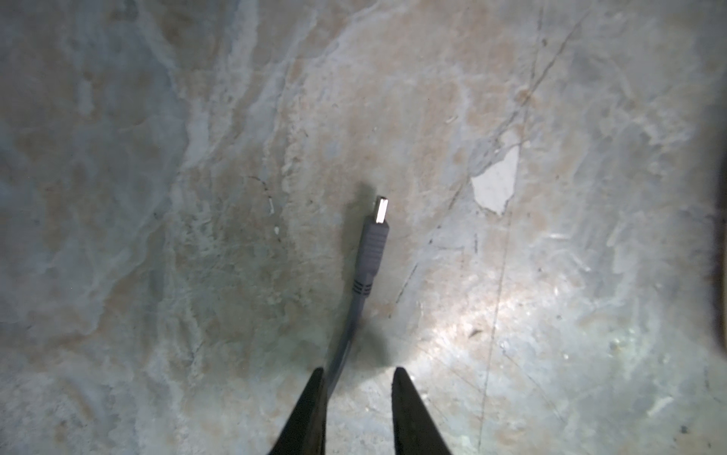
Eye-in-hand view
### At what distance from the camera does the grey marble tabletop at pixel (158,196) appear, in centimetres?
About 9.3 centimetres.

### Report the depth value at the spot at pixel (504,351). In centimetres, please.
Looks like 10.0 centimetres.

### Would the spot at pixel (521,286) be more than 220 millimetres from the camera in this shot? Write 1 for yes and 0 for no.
0

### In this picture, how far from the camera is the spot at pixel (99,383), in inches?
4.3 inches or so.

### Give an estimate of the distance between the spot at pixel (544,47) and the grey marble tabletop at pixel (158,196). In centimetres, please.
approx 13.8 centimetres

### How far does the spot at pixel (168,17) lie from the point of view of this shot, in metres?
I'd estimate 0.081 metres.

